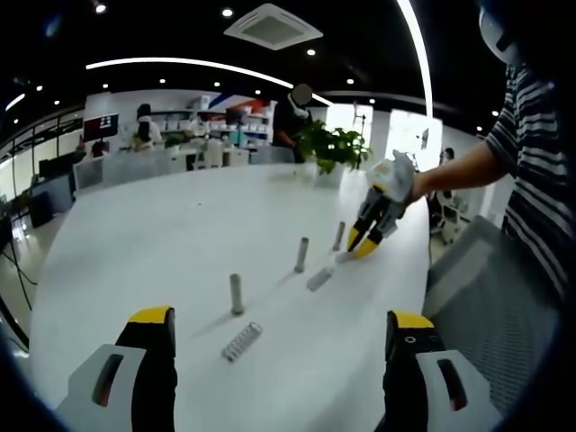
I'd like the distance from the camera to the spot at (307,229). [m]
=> 0.448
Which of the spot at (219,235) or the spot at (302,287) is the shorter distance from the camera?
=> spot at (302,287)
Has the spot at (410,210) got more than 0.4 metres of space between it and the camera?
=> yep
